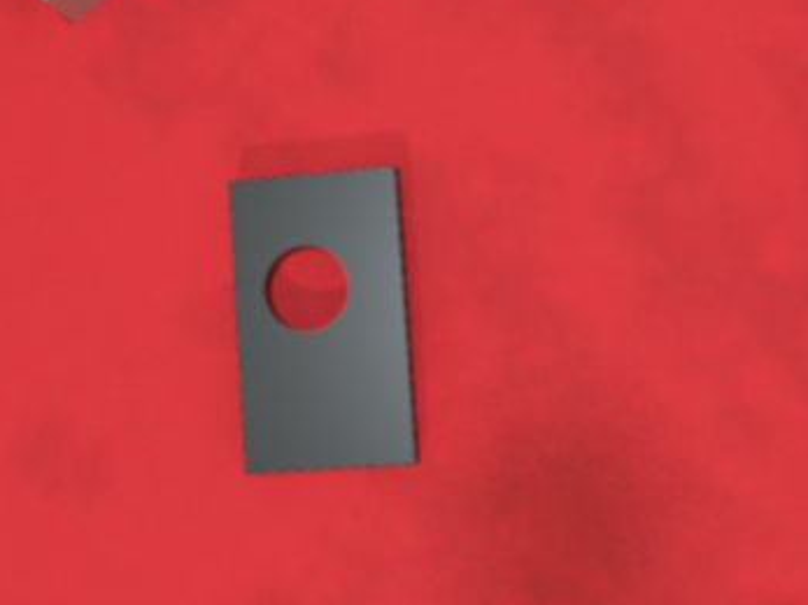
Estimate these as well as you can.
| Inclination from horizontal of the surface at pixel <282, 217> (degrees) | 0° |
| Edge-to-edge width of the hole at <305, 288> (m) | 0.023 m |
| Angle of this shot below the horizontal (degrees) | 81° |
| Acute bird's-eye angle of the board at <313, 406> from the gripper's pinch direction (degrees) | 85° |
